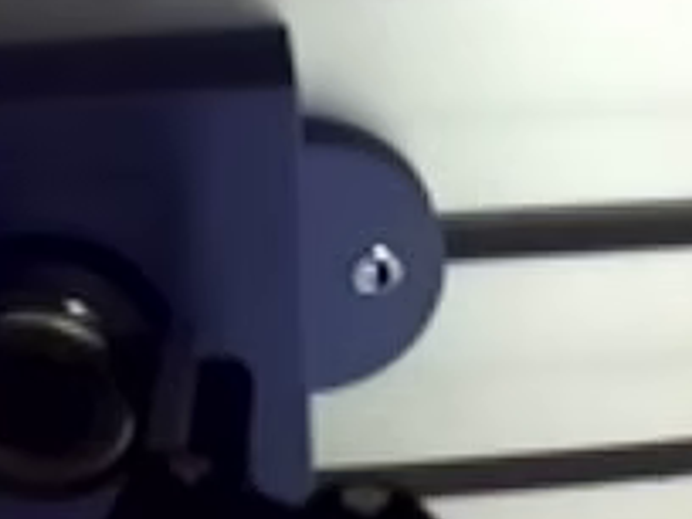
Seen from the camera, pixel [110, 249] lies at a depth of 18.0 cm.
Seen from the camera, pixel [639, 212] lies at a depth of 21.8 cm.
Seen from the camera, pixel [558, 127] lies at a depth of 20.3 cm.
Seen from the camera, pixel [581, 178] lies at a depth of 20.8 cm.
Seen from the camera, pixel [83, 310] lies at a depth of 17.3 cm.
